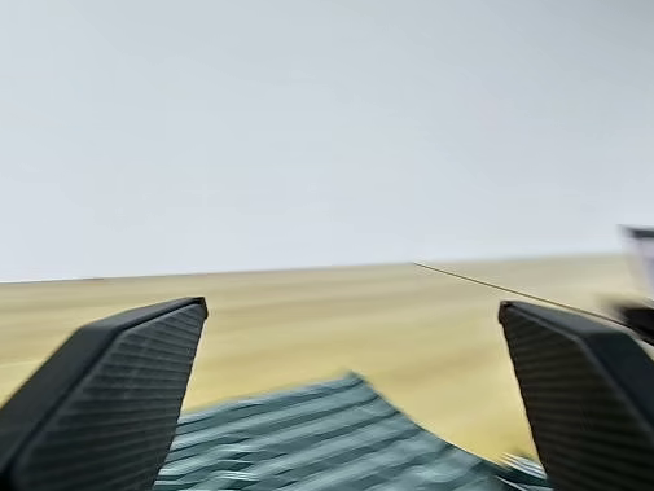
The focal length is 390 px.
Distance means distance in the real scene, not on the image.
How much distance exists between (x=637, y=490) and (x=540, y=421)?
0.027 meters

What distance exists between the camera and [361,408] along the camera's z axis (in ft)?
1.401

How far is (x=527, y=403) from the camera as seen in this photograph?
0.081m

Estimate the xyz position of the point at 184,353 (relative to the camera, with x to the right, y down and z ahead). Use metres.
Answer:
(-0.032, 0.025, 0.089)

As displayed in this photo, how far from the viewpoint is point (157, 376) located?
7.6cm

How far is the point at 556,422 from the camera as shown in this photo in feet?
0.229

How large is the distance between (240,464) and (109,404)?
0.315m

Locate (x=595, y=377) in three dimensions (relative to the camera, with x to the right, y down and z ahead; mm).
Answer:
(42, 21, 59)

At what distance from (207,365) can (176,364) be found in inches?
18.06

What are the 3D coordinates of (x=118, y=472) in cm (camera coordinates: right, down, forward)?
(-3.4, 3.7, 6.3)

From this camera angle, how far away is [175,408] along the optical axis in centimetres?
8.4

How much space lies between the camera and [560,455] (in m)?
0.068

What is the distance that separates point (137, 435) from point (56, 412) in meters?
0.020

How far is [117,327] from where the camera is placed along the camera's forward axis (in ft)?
0.225

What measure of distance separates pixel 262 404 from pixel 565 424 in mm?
398

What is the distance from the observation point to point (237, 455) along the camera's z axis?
339 mm

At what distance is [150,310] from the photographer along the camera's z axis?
0.260 feet

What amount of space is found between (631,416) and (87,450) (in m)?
0.077
